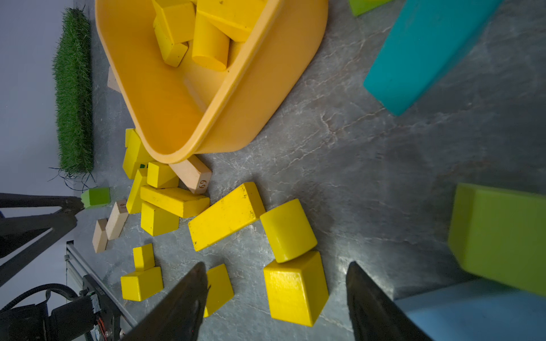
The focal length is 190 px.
Q1. If every pixel's y is replaced by the image height minus y, which side of the smaller cube at x=141, y=283 does the yellow cube at x=291, y=236 land on, right or left?
A1. right

Q2. To close the sideways distance to the yellow cylinder at x=211, y=41, should the arm shift right or left as seen by the wrist camera?
A2. left

Q3. Someone who gets it right says the smaller cube at x=141, y=283 is on which side of the gripper in the camera view, left or right?
A3. left

Q4. Which of the gripper's sides, right or left, faces away from the yellow cylinder at x=211, y=41 from the wrist camera's view?
A4. right

Q5. If the smaller cube at x=141, y=283 gets picked up only if it is not closer to the camera than the yellow block at x=296, y=288, does the smaller cube at x=141, y=283 get picked up?
A5. yes

